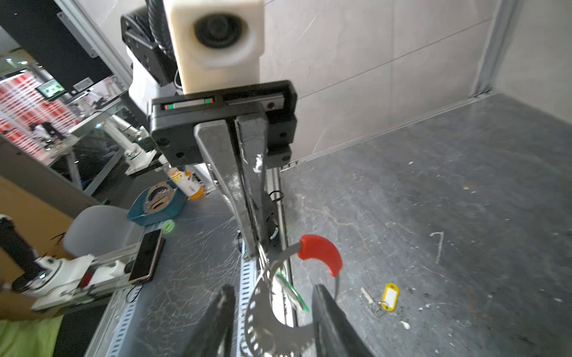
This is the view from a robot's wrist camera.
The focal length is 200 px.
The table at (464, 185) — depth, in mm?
~464 millimetres

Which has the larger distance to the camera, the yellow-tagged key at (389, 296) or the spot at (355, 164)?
the spot at (355, 164)

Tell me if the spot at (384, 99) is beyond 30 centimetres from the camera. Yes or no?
yes

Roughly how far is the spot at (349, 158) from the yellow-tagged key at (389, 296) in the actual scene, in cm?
~38.7 centimetres

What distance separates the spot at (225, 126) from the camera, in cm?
~11.9 centimetres

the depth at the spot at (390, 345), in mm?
~338 millimetres

